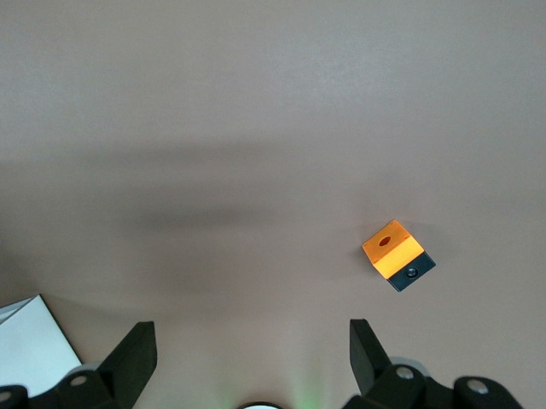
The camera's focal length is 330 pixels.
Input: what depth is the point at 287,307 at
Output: The camera is 23.8 in from the point at 287,307.
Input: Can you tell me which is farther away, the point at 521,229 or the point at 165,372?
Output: I think the point at 165,372.
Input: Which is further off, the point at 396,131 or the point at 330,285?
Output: The point at 330,285 is the farther one.
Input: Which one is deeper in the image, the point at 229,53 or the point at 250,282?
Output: My answer is the point at 250,282.
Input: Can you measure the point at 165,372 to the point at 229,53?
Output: I get 23.7 in.
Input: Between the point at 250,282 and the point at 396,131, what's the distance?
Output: Best guess: 13.8 in.
